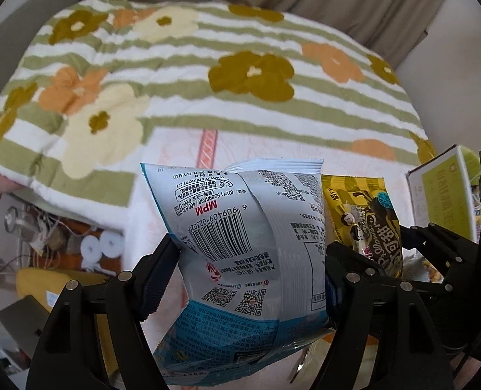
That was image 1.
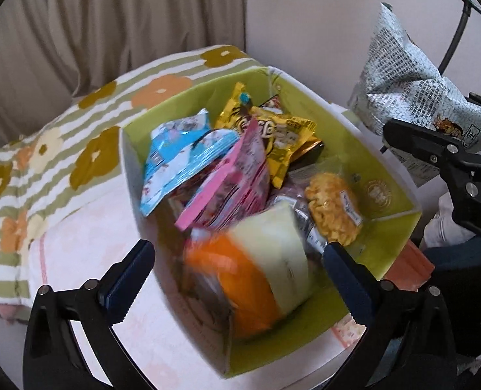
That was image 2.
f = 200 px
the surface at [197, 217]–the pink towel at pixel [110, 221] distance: 246 millimetres
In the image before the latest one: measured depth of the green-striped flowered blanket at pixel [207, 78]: 475 millimetres
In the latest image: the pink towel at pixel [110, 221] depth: 299 millimetres
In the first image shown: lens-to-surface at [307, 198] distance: 92 millimetres
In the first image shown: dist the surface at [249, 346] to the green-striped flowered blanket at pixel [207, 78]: 567 millimetres
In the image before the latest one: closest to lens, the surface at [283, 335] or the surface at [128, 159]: the surface at [283, 335]
